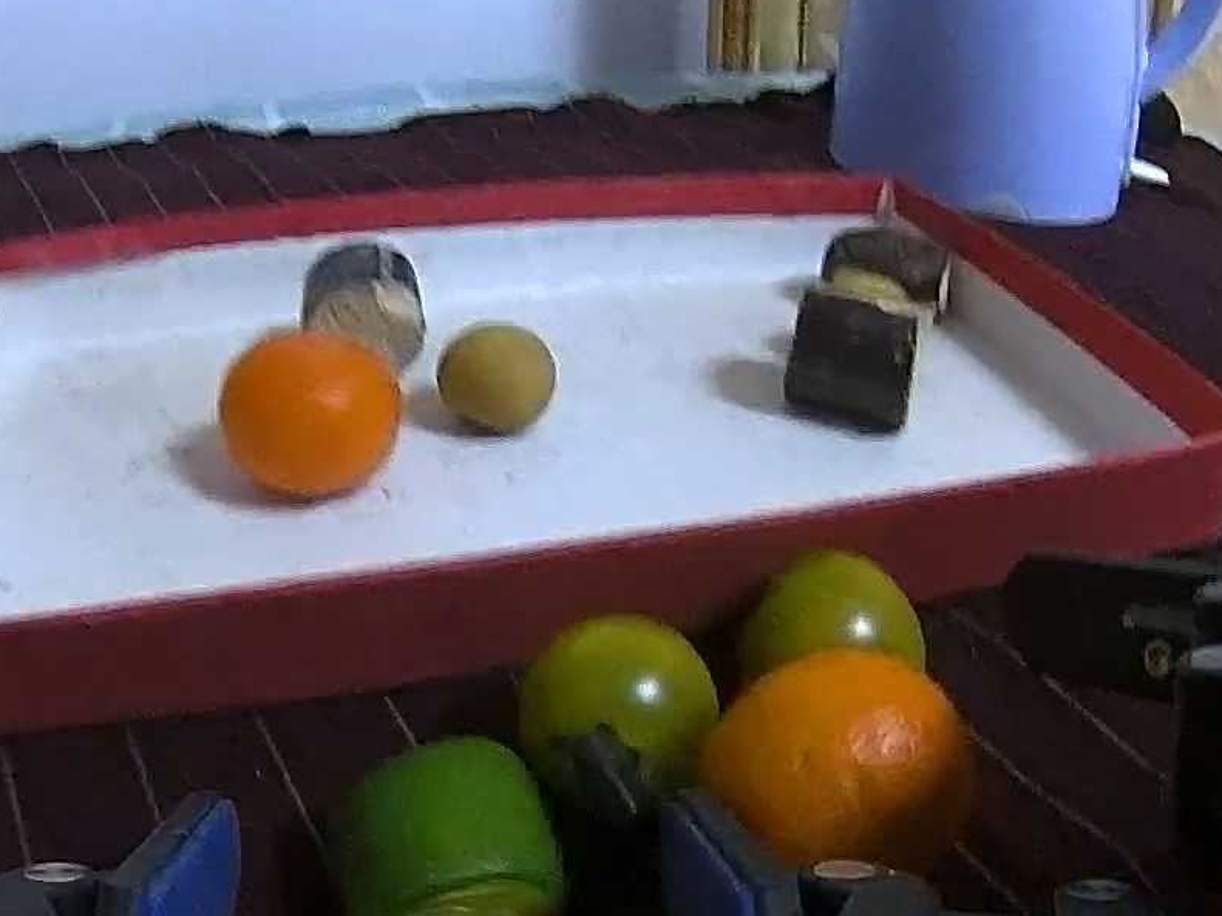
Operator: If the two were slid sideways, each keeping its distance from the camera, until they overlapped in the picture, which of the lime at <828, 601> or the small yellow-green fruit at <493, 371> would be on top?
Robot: the lime
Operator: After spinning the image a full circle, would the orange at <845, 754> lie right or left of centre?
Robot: right
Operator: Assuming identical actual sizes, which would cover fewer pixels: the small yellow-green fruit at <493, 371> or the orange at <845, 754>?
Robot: the small yellow-green fruit
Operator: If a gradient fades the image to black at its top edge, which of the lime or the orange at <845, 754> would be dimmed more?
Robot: the lime
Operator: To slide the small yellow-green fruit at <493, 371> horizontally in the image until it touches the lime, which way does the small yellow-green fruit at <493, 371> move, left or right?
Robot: right
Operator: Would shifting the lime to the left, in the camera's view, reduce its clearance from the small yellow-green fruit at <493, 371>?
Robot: yes
